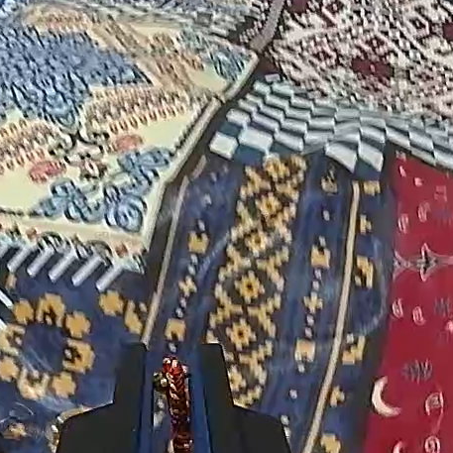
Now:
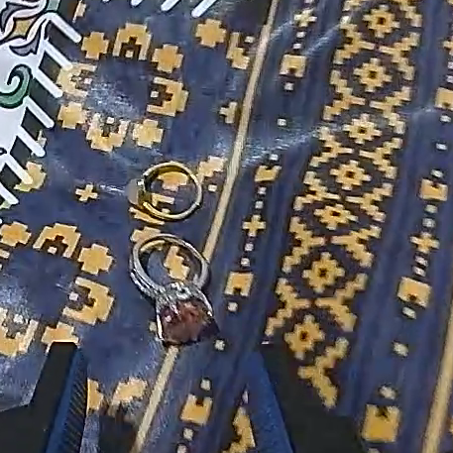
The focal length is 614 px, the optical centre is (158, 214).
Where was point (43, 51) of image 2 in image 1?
out of view
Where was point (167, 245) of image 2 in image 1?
out of view
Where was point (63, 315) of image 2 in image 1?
out of view
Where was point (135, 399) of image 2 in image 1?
out of view
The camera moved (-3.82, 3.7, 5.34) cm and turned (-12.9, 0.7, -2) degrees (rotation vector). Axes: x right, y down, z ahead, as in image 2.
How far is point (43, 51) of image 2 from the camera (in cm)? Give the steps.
Same point in image 1: out of view, so can't triangulate
Depth ≈ 19.8 cm
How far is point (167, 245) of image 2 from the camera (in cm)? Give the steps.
Same point in image 1: out of view, so can't triangulate
Depth ≈ 17.0 cm
